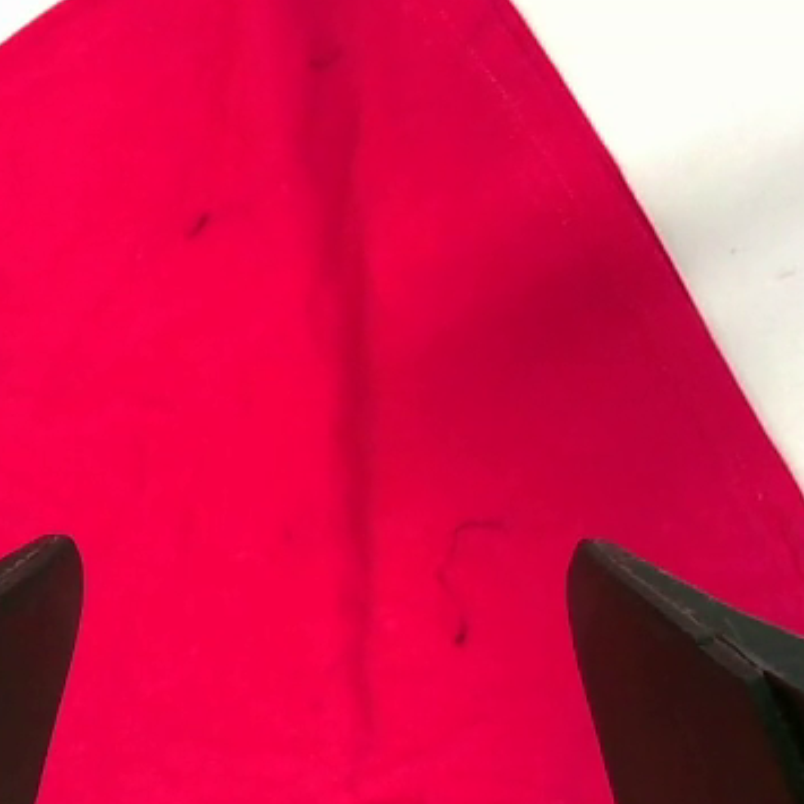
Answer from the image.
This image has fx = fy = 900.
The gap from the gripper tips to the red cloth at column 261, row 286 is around 205 mm.
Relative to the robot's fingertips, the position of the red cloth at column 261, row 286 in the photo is higher.
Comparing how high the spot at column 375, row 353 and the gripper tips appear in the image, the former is higher.
